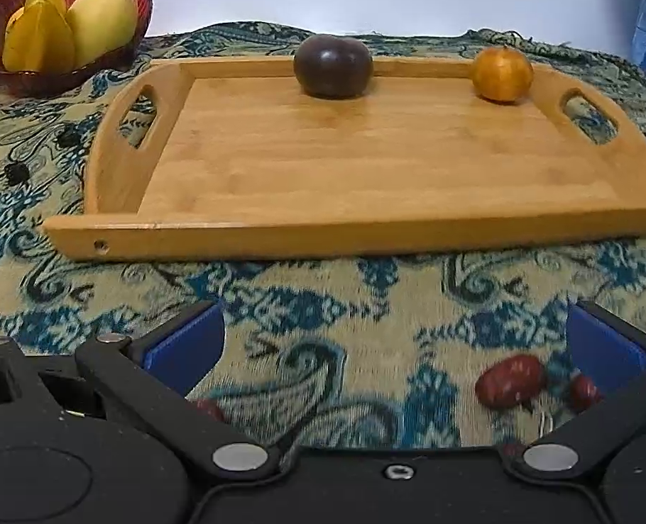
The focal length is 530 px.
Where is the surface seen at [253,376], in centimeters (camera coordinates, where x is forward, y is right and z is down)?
(22.4, -3.0, 4.9)

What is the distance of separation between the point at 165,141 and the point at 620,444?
34.7 centimetres

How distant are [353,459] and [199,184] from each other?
0.888 feet

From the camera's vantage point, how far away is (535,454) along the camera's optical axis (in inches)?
2.47

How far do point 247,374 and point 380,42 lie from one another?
1.699ft

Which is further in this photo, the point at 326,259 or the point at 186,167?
the point at 186,167

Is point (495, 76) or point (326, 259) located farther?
point (495, 76)

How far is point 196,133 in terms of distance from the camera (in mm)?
365

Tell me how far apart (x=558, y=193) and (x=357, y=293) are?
149mm

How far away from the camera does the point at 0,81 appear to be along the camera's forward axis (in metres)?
0.463

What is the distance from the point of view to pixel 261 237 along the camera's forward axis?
260mm

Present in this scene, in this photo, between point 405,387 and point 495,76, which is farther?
point 495,76

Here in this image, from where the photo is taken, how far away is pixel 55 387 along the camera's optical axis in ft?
0.298

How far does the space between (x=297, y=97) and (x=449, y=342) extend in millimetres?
260

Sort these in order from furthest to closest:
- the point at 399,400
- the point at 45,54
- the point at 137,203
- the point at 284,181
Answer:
the point at 45,54
the point at 284,181
the point at 137,203
the point at 399,400

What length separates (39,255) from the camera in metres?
0.273

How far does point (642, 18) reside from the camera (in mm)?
668

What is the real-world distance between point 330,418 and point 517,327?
10.0 centimetres

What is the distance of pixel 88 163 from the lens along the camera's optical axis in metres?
0.281

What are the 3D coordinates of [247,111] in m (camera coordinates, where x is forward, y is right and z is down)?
(0.395, -0.060, -0.114)

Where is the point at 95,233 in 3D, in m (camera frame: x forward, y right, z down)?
(0.252, -0.116, -0.011)

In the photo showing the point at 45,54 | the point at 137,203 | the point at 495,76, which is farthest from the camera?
the point at 45,54

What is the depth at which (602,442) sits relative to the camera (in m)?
0.062
